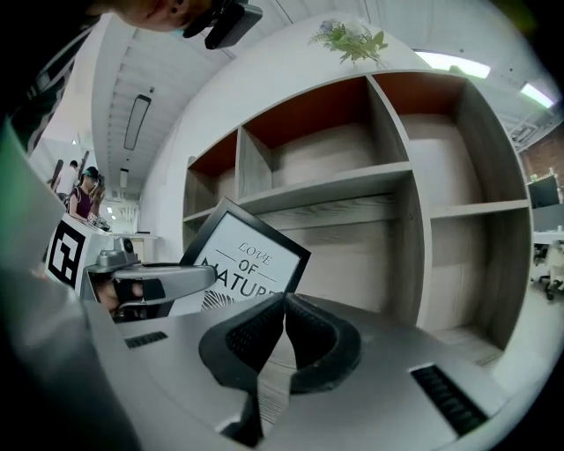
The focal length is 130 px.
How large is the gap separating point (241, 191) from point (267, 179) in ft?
0.390

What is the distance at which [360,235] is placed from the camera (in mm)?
276

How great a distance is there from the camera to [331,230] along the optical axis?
30.9cm

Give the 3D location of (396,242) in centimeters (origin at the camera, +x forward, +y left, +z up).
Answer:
(23.6, -24.6, -3.6)

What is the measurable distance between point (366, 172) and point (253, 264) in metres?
0.192

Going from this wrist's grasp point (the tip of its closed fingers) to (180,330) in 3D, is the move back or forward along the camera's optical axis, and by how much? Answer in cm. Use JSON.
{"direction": "back", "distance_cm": 6.5}

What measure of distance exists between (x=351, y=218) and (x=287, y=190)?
163 millimetres

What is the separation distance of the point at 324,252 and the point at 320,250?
0.039ft

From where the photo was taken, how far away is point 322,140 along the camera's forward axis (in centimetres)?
32.2

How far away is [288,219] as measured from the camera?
1.157 ft

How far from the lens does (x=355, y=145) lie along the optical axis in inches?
11.03

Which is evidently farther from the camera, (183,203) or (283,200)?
(183,203)

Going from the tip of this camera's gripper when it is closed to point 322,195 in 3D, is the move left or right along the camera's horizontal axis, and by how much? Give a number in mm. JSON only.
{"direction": "right", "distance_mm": 82}

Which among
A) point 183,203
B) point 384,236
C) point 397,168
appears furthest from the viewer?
point 183,203

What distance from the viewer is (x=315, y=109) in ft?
0.836

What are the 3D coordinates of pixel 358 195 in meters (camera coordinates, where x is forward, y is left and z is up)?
(0.251, -0.156, 0.064)

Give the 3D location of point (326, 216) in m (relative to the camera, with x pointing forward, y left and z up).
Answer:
(0.305, -0.103, 0.023)

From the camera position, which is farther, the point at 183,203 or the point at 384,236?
the point at 183,203

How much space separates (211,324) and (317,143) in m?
0.414

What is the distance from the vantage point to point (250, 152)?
321mm

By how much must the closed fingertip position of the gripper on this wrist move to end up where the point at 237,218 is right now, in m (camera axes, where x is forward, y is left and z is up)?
(0.050, 0.048, 0.061)

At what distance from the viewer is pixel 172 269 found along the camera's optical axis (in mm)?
102

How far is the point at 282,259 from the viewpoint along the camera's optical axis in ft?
0.540

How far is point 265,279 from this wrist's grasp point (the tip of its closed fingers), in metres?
0.048

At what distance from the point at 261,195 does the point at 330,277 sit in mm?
252

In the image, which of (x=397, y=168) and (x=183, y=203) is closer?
(x=397, y=168)

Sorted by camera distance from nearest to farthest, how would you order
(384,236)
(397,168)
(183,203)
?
(397,168), (384,236), (183,203)
